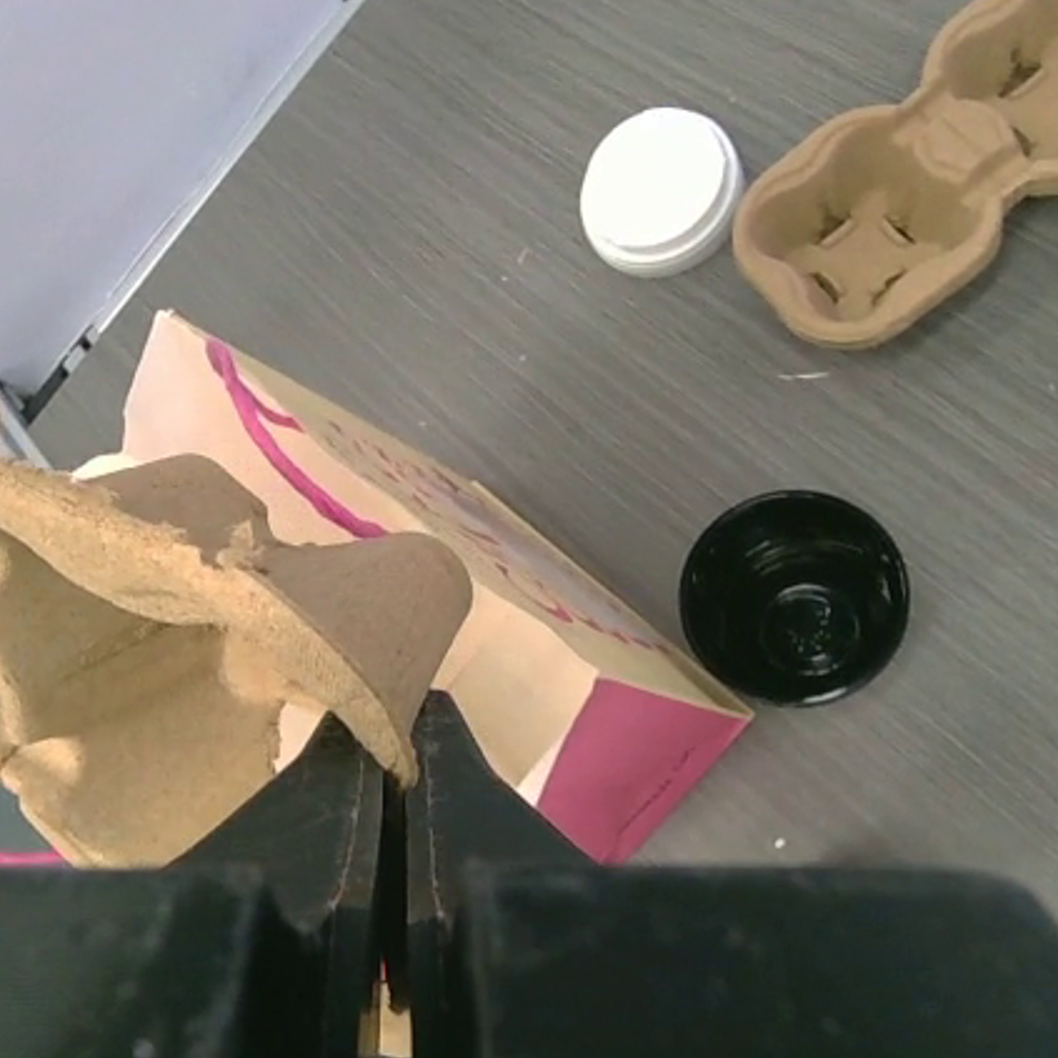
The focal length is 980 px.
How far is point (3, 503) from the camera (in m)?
0.121
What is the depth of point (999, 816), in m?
0.440
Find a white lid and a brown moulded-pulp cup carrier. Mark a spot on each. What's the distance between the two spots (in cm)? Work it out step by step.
White lid: pixel (659, 193), depth ~ 53.8 cm
Brown moulded-pulp cup carrier: pixel (1049, 86), depth ~ 47.0 cm
Gap across the image ~ 17.5 cm
Depth gap = 53.8 - 47.0 = 6.8 cm
Distance = sqrt(gap across the image**2 + depth gap**2) = sqrt(17.5**2 + 6.8**2) = 18.8 cm
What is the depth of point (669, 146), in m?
0.536
